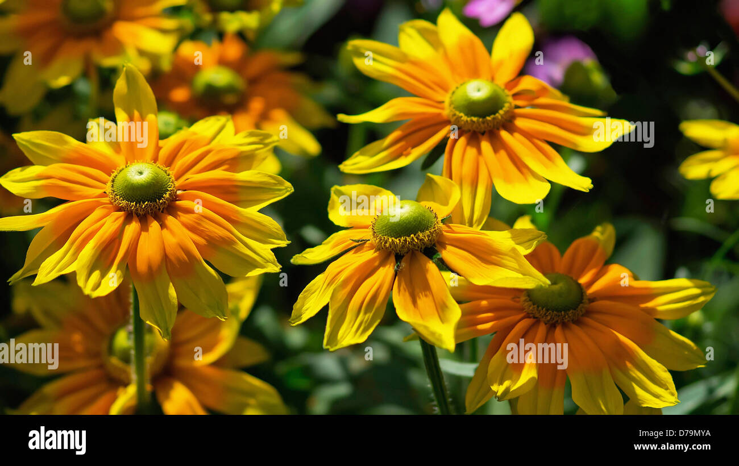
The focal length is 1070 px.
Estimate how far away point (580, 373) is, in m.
0.326
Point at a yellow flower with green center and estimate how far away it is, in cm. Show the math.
Location: (473, 113)
Endpoints: (354, 61), (591, 184)
Size in the image = √((591 - 354)² + (184 - 61)²) = 267 px
True size ≈ 9.1 cm
Depth = focal length × true size / size in the image = 1070 × 9.1 / 267 = 36.5 cm
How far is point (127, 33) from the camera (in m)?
0.431
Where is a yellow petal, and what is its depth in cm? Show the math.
Location: (426, 300)
Endpoints: (405, 256), (448, 350)
Size in the image = √((448 - 405)² + (350 - 256)²) = 103 px
True size ≈ 3.1 cm
Depth = focal length × true size / size in the image = 1070 × 3.1 / 103 = 32.2 cm
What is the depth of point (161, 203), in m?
0.331
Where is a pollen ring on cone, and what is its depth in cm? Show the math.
Location: (142, 187)
Endpoints: (106, 188), (176, 189)
Size in the image = √((176 - 106)² + (189 - 188)²) = 70 px
True size ≈ 2.1 cm
Depth = focal length × true size / size in the image = 1070 × 2.1 / 70 = 32.1 cm
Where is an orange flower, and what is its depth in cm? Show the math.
Location: (166, 361)
Endpoints: (15, 341), (275, 390)
Size in the image = √((275 - 15)² + (390 - 341)²) = 265 px
True size ≈ 9.6 cm
Depth = focal length × true size / size in the image = 1070 × 9.6 / 265 = 38.8 cm
